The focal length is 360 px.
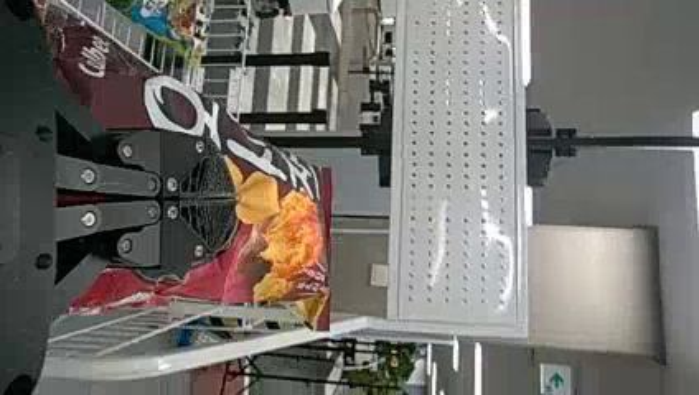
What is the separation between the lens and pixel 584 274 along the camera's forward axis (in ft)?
6.574

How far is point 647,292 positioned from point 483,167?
2091 millimetres

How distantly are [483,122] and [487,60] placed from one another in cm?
9.8

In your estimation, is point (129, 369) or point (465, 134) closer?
point (129, 369)

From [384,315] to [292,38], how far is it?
3.073 metres

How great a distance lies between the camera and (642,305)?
76.46 inches

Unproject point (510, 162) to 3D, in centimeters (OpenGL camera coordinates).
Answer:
(22.4, 4.9, -51.4)

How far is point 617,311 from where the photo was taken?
195.3cm

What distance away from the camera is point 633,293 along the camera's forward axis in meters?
1.955

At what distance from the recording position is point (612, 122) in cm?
248.4

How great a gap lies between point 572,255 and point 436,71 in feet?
6.343

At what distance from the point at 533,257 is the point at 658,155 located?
0.918 m

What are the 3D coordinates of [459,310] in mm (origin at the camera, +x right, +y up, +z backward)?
(143, -158, -491)

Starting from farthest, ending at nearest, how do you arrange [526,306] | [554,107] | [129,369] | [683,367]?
[554,107] → [683,367] → [526,306] → [129,369]

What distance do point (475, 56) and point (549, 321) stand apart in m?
1.947

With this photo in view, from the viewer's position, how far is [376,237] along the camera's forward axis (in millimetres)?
2182

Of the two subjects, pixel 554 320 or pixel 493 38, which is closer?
pixel 493 38

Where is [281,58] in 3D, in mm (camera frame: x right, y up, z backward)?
(-375, 701, -1815)

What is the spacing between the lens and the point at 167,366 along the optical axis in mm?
266

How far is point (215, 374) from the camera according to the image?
2.378m

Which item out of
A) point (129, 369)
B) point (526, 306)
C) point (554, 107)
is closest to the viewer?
point (129, 369)

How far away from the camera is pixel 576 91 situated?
9.807 ft
